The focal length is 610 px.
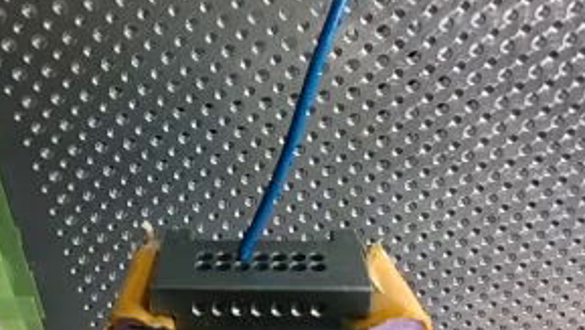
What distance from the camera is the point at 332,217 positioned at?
474 mm

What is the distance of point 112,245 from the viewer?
47.5 cm

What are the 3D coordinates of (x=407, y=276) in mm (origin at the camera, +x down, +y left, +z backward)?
(92, -95, -511)

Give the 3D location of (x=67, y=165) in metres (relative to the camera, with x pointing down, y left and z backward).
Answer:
(0.000, 0.164, -0.435)

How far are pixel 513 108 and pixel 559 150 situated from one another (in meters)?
0.05

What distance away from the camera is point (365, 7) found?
0.39 m

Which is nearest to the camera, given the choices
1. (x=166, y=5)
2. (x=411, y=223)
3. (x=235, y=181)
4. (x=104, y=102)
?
(x=166, y=5)

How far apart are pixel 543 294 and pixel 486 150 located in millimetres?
159

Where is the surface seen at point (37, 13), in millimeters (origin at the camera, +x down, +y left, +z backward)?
(-96, 161, -378)

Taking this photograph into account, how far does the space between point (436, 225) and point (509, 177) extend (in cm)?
6.5

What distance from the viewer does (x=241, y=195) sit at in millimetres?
458

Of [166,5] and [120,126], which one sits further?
[120,126]

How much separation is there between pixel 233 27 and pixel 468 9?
148 mm

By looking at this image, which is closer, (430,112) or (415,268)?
(430,112)

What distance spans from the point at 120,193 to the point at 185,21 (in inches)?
5.62

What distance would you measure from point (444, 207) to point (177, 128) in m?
0.21

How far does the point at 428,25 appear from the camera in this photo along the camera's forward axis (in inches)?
15.73

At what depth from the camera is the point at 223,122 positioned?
42.5cm

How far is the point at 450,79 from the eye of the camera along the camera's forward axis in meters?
0.42

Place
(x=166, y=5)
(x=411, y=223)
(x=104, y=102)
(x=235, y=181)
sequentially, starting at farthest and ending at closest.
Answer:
(x=411, y=223), (x=235, y=181), (x=104, y=102), (x=166, y=5)

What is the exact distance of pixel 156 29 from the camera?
15.30 inches

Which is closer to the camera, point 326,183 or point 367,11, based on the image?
point 367,11

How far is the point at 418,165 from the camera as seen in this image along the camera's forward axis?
45.4cm
